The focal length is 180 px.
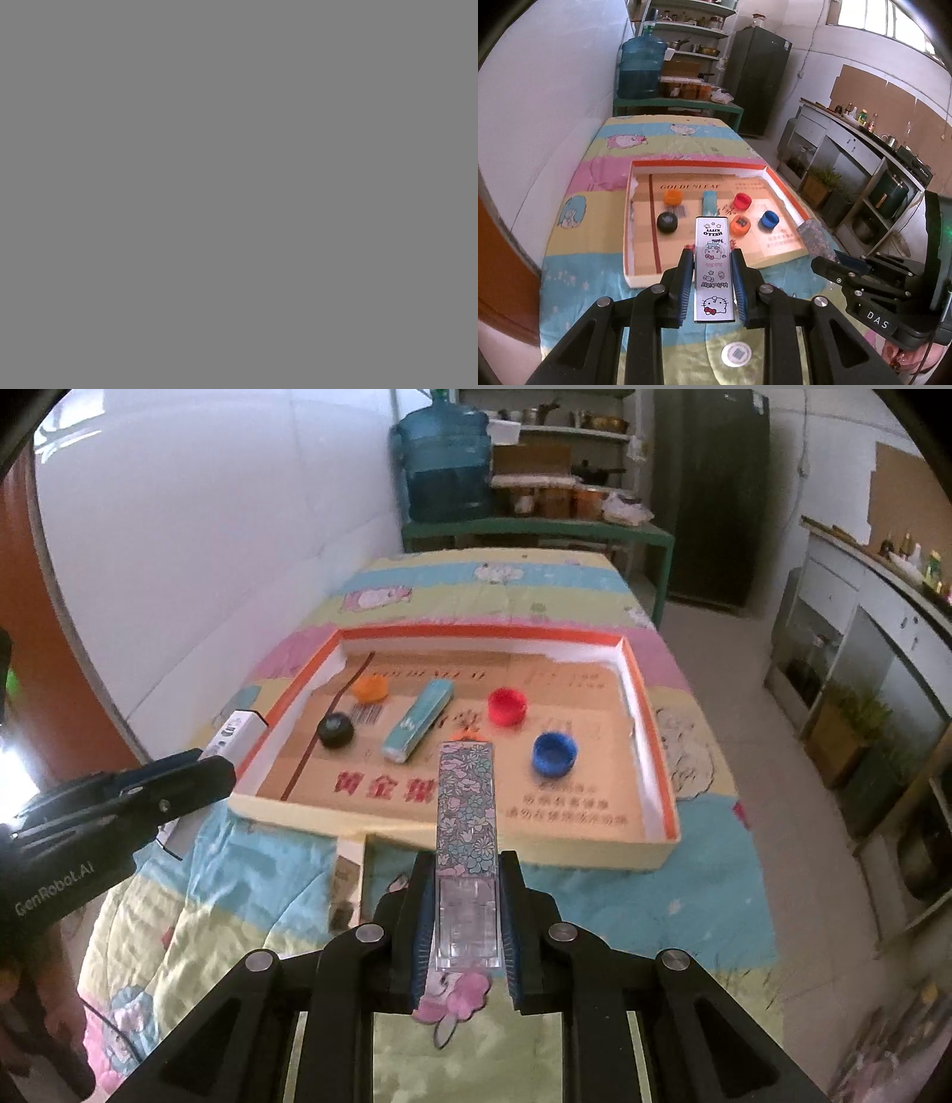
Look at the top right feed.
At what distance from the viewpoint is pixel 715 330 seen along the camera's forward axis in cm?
16.4

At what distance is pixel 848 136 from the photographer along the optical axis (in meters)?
0.911

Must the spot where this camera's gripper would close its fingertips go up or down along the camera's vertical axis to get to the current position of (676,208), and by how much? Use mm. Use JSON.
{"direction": "up", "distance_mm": 31}

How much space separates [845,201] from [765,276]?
1.212m

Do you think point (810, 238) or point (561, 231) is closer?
point (810, 238)

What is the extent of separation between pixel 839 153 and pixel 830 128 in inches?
14.48

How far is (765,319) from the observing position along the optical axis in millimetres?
65

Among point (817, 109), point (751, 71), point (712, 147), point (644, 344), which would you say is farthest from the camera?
point (751, 71)

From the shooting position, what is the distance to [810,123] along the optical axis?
1221mm

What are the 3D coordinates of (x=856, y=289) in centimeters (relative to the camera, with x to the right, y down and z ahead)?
(11.4, 6.6, 10.0)

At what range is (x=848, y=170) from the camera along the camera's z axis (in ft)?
4.034

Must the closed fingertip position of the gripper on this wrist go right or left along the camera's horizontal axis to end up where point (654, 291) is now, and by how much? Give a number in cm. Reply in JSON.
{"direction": "left", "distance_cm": 2.7}

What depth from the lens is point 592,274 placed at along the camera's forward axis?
0.173 meters

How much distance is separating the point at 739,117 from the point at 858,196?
1049 mm

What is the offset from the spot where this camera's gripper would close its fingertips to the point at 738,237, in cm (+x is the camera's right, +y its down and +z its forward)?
(3.9, 1.1, 13.9)

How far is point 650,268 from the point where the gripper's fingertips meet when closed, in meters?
0.110

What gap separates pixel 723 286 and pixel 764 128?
2540 mm

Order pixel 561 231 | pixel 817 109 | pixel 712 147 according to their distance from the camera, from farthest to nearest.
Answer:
pixel 817 109 > pixel 712 147 > pixel 561 231

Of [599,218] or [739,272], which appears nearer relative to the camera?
[739,272]

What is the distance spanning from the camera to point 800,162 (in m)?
1.507

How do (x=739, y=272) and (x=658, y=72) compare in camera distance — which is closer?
(x=739, y=272)

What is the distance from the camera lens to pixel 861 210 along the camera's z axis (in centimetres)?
102.1

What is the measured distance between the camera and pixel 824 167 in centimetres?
133.2

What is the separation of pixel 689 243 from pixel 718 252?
0.413 ft

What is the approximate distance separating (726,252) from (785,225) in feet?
0.747

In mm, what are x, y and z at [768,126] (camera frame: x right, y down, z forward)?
(786, -1129, 2304)

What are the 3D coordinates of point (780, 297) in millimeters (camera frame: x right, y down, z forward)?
(31, 41, 72)
